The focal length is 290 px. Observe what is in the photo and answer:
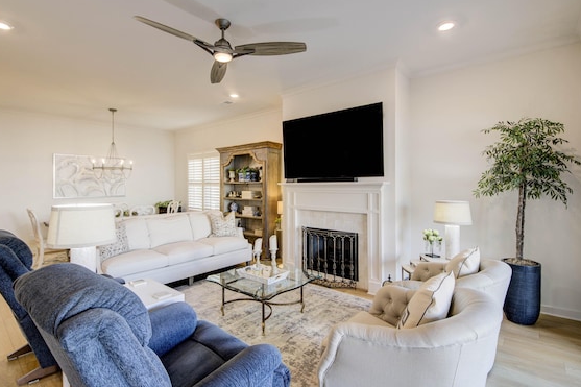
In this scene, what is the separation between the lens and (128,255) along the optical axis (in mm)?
3773

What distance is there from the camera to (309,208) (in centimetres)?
437

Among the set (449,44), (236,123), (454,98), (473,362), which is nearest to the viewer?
(473,362)

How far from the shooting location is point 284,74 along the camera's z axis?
3.82 metres

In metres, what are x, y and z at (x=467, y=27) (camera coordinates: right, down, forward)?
(1.66, -1.56, 2.71)

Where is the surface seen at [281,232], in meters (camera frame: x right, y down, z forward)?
(-0.18, 0.70, 5.34)

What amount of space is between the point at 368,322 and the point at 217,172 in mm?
5265

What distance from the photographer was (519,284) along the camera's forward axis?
2.91 meters

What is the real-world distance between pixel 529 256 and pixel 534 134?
1.33 metres

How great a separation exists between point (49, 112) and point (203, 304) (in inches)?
207

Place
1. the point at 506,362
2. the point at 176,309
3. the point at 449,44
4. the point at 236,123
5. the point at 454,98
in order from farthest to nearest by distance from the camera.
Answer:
the point at 236,123 > the point at 454,98 > the point at 449,44 > the point at 506,362 > the point at 176,309

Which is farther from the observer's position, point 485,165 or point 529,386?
point 485,165

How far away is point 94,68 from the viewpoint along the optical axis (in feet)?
11.6

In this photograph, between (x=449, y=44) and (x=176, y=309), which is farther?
(x=449, y=44)

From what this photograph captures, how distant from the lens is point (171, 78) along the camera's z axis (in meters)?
3.91

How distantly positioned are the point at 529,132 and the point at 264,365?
3.24 meters

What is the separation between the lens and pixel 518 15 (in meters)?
2.53

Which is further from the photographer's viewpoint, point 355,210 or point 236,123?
point 236,123

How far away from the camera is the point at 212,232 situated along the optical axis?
16.4 ft

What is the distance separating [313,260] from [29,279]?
3684 mm

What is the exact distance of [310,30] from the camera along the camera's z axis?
2.73 metres

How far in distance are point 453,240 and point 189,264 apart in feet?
10.9

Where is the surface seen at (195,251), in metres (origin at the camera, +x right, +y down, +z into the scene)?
(-1.35, 0.82, 4.12)
